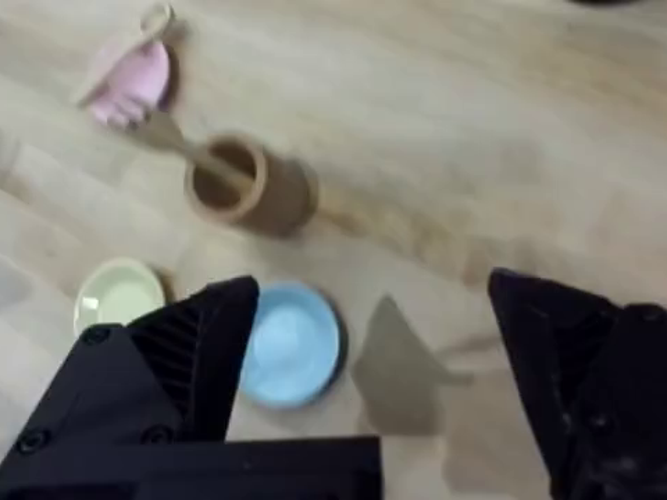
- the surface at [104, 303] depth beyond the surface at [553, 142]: 9.6 cm
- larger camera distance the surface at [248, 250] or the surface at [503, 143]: the surface at [248, 250]
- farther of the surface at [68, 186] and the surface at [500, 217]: the surface at [68, 186]
